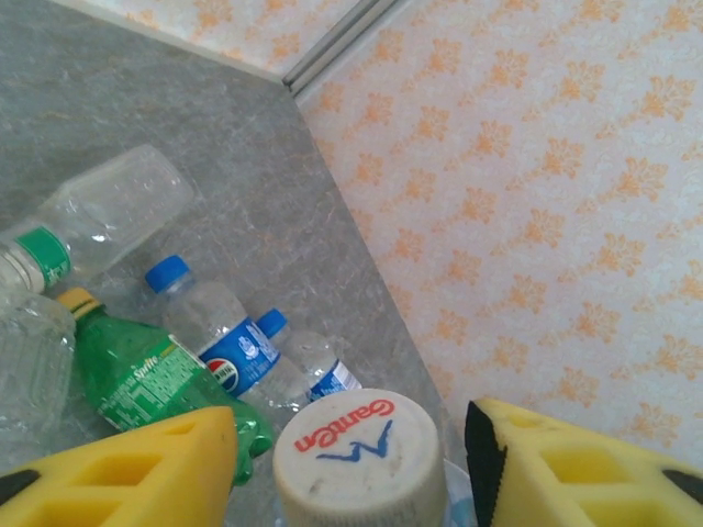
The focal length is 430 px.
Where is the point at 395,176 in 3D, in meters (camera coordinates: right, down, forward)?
(0.078, -0.139, 0.678)

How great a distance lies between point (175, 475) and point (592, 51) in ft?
2.085

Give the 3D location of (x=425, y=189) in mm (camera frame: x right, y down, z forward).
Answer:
(121, -114, 656)

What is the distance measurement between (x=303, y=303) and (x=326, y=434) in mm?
393

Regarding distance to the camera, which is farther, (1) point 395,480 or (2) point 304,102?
(2) point 304,102

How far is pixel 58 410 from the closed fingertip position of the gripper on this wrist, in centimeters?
19.2

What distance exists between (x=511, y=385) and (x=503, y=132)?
14.13 inches

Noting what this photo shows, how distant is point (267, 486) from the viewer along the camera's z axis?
0.339 metres

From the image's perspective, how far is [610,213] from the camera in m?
0.535

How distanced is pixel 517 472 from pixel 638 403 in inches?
24.05

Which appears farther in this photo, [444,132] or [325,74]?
[325,74]

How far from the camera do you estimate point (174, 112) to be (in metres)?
0.454

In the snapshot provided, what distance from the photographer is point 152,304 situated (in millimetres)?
335

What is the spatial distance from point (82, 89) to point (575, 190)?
55.8 cm

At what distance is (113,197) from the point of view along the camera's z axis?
284mm

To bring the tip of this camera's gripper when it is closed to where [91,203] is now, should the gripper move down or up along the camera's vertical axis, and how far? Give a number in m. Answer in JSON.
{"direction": "up", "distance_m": 0.073}

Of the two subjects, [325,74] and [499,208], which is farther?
[325,74]

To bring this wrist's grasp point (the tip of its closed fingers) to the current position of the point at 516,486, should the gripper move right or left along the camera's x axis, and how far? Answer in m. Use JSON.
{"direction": "right", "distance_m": 0.024}

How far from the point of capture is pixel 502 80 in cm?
58.0

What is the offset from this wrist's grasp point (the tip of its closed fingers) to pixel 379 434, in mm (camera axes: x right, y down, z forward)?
(5, -2, -11)

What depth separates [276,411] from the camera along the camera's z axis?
12.26 inches

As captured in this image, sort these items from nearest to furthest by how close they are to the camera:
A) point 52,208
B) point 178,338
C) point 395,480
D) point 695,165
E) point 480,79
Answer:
1. point 395,480
2. point 52,208
3. point 178,338
4. point 695,165
5. point 480,79

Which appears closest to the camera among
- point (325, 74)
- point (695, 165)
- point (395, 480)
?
point (395, 480)

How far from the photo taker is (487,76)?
1.934 ft

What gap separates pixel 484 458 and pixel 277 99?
2.110ft

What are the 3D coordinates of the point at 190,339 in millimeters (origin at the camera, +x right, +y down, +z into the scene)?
(-109, 53, 303)

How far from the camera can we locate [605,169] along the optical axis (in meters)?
0.532
